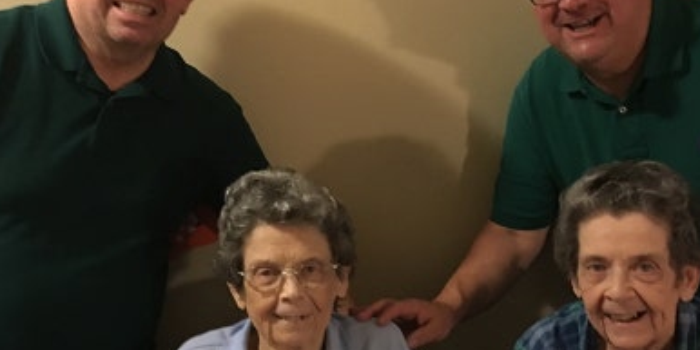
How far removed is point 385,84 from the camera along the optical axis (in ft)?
6.77

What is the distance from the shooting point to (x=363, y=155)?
2091 millimetres

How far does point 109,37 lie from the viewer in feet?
5.32

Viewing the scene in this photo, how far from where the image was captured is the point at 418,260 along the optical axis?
2.16 m

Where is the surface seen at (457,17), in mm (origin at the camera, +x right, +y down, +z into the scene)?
(231, -338, 2059)

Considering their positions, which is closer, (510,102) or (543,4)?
(543,4)

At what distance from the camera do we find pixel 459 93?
82.4 inches

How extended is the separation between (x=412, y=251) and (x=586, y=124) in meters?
0.51

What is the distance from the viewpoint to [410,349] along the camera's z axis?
1781 millimetres

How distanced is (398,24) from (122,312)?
0.83 m

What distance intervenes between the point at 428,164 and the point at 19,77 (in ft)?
2.93

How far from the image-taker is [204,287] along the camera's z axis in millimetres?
2096

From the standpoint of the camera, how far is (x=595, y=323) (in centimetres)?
155

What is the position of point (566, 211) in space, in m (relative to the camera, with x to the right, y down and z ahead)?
(0.36, 0.06, 1.58)

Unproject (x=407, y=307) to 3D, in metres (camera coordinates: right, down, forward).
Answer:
(0.11, 0.25, 1.83)

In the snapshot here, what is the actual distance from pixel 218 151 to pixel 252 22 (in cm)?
32

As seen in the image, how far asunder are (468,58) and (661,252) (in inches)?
28.7

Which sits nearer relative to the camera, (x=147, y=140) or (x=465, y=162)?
(x=147, y=140)

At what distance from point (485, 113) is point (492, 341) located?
53cm

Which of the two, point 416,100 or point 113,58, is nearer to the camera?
point 113,58

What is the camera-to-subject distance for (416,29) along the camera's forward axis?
205 cm
